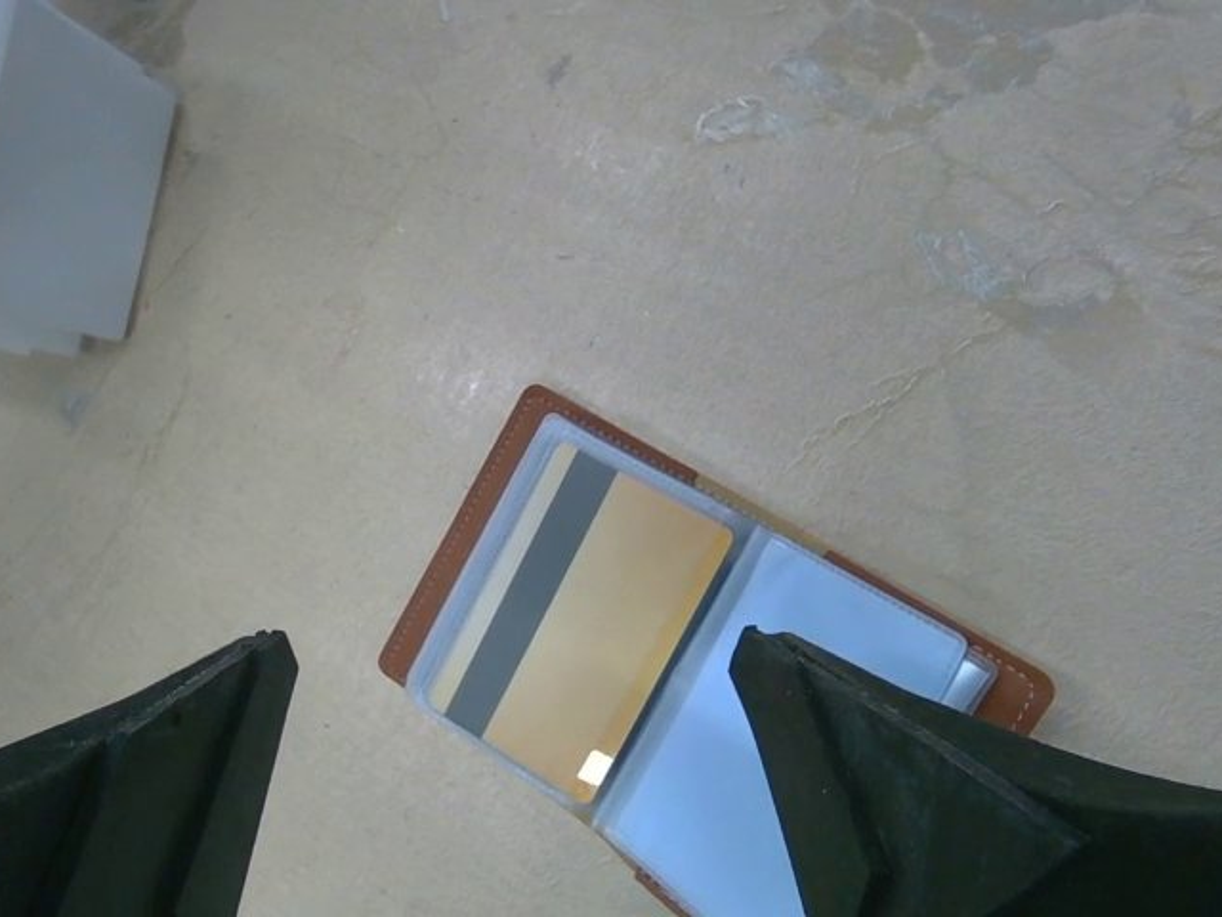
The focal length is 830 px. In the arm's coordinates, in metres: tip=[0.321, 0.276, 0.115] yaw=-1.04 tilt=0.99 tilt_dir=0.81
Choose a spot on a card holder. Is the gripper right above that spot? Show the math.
Card holder: pixel (468, 554)
Spot straight below the gripper: (638, 600)
Offset right in the picture: about -0.060 m
Offset up in the picture: about 0.013 m
Picture right, in the arm's axes = (cos(yaw), sin(yaw)) = (cos(-1.04), sin(-1.04)) = (0.506, -0.862)
Picture up, in the arm's axes = (-sin(yaw), cos(yaw)) = (0.862, 0.506)
Move = offset right * picture right + offset up * picture up = -0.060 * (0.506, -0.862) + 0.013 * (0.862, 0.506) = (-0.019, 0.058) m
New position = tip + move = (0.321, 0.276) + (-0.019, 0.058) = (0.302, 0.334) m
Length of the move = sqrt((-0.019)^2 + 0.058^2) = 0.061 m
Lined up (within 0.02 m)? 0.061 >= 0.02, so no
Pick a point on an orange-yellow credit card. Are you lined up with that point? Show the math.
Orange-yellow credit card: pixel (592, 612)
Spot straight below the gripper: (638, 600)
Offset right in the picture: about -0.012 m
Offset up in the picture: about -0.003 m
Picture right, in the arm's axes = (cos(yaw), sin(yaw)) = (cos(-1.04), sin(-1.04)) = (0.506, -0.862)
Picture up, in the arm's axes = (-sin(yaw), cos(yaw)) = (0.862, 0.506)
Move = offset right * picture right + offset up * picture up = -0.012 * (0.506, -0.862) + (-0.003) * (0.862, 0.506) = (-0.009, 0.009) m
New position = tip + move = (0.321, 0.276) + (-0.009, 0.009) = (0.312, 0.285) m
Length of the move = sqrt((-0.009)^2 + 0.009^2) = 0.013 m
Lined up (within 0.02 m)? 0.013 < 0.02, so yes
